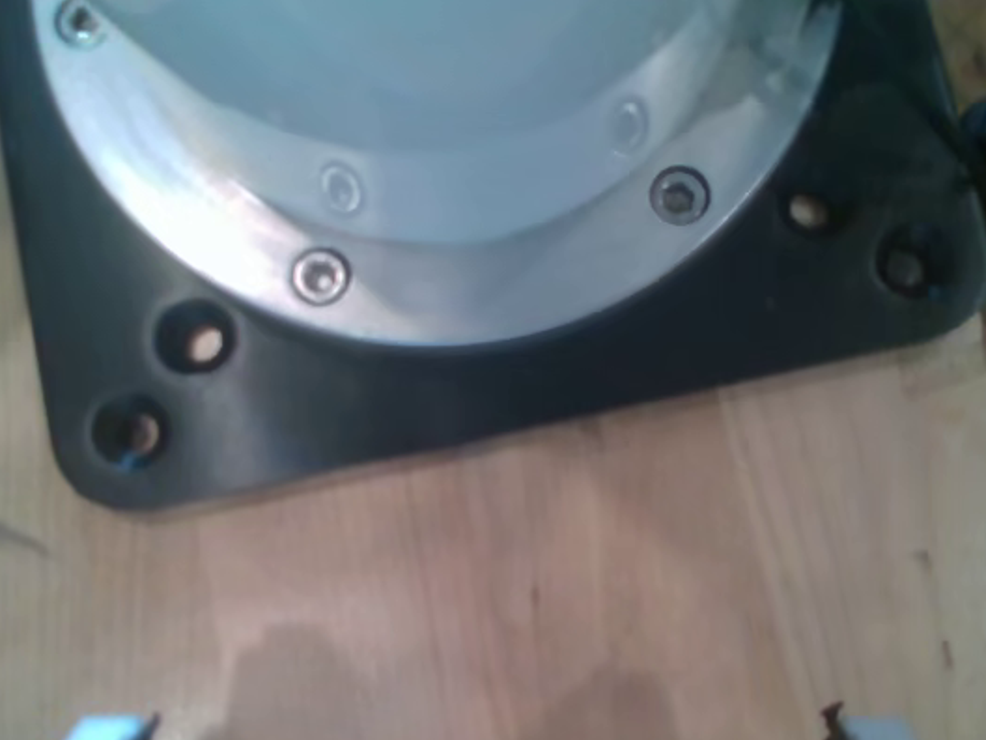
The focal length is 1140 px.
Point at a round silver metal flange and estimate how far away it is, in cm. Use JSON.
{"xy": [465, 245], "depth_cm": 13.9}
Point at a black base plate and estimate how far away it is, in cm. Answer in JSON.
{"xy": [774, 299], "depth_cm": 16.8}
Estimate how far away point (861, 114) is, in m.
0.16
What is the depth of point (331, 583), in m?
0.17
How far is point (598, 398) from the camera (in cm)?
16.9
